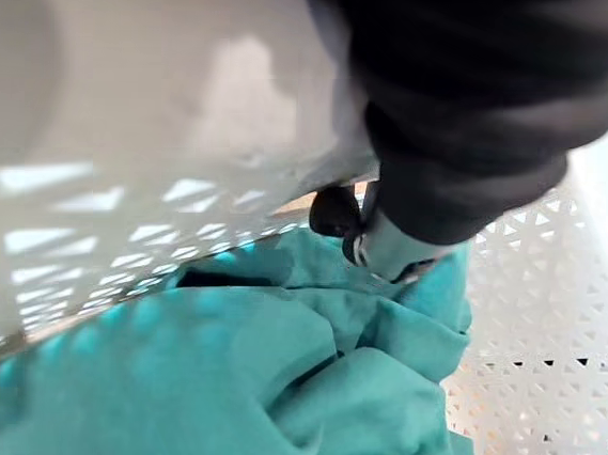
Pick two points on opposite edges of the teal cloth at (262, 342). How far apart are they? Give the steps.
True size ~ 18.8 cm
Endpoints: (44, 342), (467, 342)
Apparent size = 467 - 44 = 423 px
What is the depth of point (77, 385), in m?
0.125
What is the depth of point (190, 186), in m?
0.065
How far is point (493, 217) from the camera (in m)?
0.072
